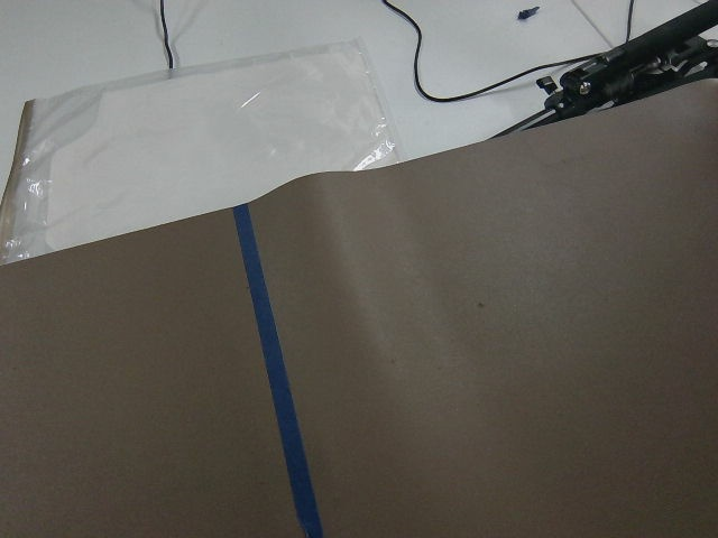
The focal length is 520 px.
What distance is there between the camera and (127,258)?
0.329 meters

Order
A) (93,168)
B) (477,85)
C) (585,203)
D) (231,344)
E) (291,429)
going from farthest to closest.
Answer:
(477,85), (93,168), (585,203), (231,344), (291,429)

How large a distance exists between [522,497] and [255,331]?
164 mm

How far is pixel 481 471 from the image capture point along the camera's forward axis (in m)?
0.255

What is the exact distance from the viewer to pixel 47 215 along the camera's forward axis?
477 millimetres

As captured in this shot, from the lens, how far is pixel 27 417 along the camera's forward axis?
0.923ft

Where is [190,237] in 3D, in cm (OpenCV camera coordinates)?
(-10.8, -2.3, 33.4)

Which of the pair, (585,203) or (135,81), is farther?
(135,81)

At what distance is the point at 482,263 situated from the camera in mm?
314

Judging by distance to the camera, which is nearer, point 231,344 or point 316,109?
point 231,344

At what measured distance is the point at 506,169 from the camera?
348mm

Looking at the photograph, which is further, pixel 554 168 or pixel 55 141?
pixel 55 141

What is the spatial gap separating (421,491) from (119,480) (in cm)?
15.1

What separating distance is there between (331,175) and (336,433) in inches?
6.65

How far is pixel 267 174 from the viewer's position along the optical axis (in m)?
0.492

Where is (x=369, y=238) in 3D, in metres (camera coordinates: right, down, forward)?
(0.006, -0.021, 0.326)

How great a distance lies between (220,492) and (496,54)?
20.20 inches

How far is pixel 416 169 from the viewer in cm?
35.2

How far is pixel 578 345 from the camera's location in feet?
0.933

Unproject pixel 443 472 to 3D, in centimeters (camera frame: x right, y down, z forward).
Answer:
(4.1, 9.8, 25.6)

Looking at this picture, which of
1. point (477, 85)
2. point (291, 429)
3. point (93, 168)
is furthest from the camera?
point (477, 85)

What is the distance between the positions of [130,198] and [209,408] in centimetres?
28.1

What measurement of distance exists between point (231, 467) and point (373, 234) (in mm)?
156
